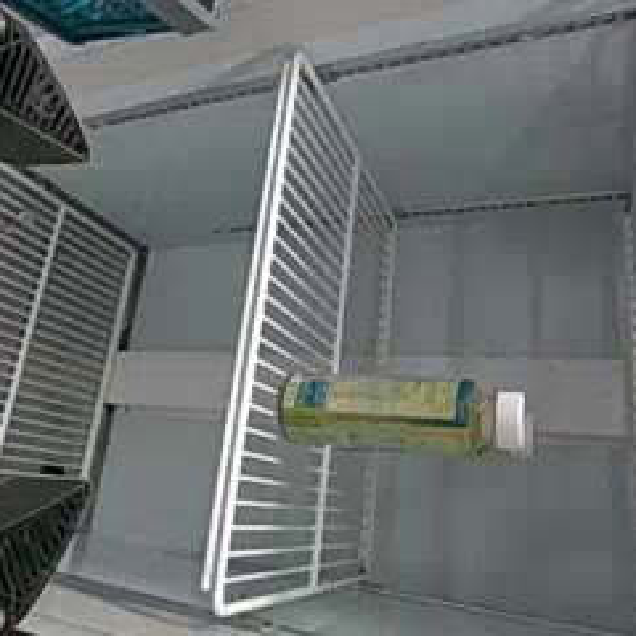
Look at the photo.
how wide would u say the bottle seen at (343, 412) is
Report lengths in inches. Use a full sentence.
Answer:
The estimated width of the bottle seen at (343, 412) is 2.1 inches.
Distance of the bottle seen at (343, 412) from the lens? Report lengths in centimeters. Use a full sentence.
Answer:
Relative to the camera, the bottle seen at (343, 412) sits at a depth of 43.7 centimeters.
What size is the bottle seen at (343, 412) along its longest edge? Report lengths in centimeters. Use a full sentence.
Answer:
Judging from the image, the bottle seen at (343, 412) is about 18.1 centimeters long.
